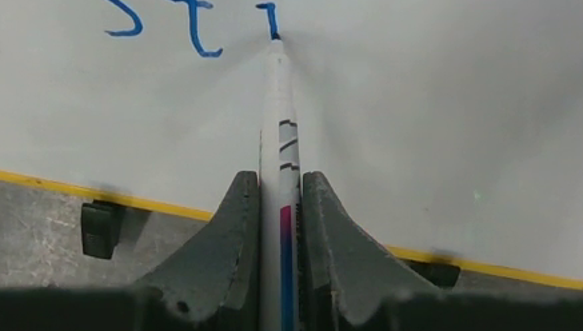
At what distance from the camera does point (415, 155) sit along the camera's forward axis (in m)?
0.22

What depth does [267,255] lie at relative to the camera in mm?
116

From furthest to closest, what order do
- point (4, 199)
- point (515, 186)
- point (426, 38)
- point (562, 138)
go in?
1. point (4, 199)
2. point (515, 186)
3. point (562, 138)
4. point (426, 38)

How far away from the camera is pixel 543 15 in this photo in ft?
0.54

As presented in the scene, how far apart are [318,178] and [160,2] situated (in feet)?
0.27

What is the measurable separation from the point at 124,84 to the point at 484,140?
13.1 centimetres

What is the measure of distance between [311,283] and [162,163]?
0.16 metres

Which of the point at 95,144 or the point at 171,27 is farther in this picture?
the point at 95,144

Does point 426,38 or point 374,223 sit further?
point 374,223

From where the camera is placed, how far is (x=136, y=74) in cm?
20.1

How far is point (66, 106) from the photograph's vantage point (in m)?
0.22

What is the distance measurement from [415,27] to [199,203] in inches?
4.94

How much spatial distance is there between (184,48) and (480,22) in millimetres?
95

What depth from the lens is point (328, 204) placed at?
0.12 metres

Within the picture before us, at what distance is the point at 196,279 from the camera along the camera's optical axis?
8.2 cm

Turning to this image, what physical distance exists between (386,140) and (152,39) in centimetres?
9.0

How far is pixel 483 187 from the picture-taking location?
8.81 inches

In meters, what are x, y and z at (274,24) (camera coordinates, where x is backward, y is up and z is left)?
(-0.179, 0.045, 0.005)

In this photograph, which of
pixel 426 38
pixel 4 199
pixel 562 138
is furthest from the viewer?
pixel 4 199

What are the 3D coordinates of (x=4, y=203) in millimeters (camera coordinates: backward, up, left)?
(-275, -18, 136)

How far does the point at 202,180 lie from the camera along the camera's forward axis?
241mm

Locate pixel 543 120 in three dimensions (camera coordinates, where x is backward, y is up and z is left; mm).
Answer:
(-196, 15, -86)
